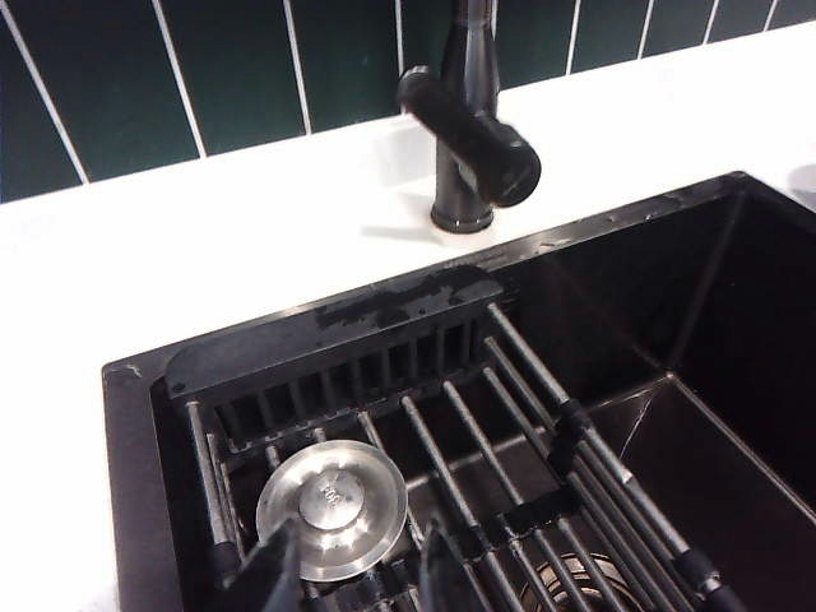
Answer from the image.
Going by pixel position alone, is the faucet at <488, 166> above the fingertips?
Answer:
yes
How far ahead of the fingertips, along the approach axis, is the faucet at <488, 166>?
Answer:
0.274 metres
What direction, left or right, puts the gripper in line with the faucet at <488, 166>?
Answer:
right
